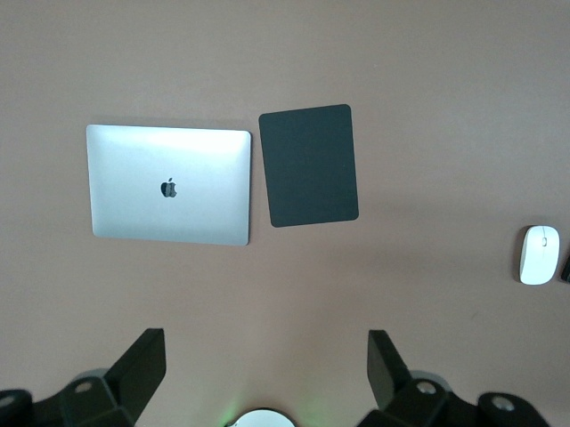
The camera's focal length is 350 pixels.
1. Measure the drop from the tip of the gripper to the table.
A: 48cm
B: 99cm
A
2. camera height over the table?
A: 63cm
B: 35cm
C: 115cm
A
